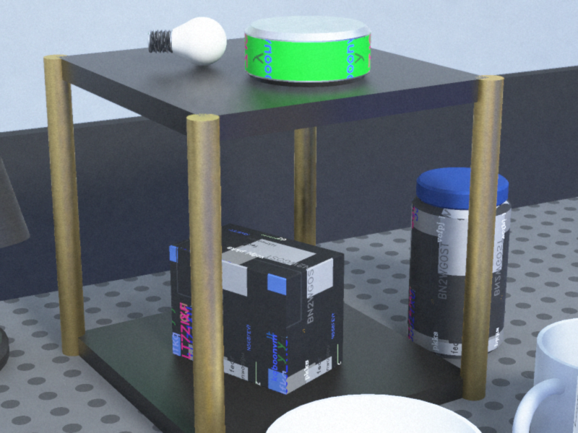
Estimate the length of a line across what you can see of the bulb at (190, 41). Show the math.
Actual span ≈ 5.5 cm
Opposite edges: (148, 41), (226, 41)
Span in pixels = 226 − 148 = 78 px
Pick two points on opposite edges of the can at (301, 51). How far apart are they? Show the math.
Actual span ≈ 8.3 cm
Opposite edges: (245, 51), (370, 51)
Span in pixels = 370 − 245 = 125 px
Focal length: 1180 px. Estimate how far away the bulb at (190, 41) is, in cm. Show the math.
Distance = focal length × actual span / span in pixels = 1180 × 5.5 / 78 = 83.2 cm
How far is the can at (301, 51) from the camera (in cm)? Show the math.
Distance = focal length × actual span / span in pixels = 1180 × 8.3 / 125 = 78.4 cm
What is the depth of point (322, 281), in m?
0.845
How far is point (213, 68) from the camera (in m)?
0.830
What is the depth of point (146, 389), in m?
0.846
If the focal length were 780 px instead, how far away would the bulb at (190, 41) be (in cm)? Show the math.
Distance = focal length × actual span / span in pixels = 780 × 5.5 / 78 = 55.0 cm
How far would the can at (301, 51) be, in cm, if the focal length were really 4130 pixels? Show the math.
Distance = focal length × actual span / span in pixels = 4130 × 8.3 / 125 = 274.2 cm
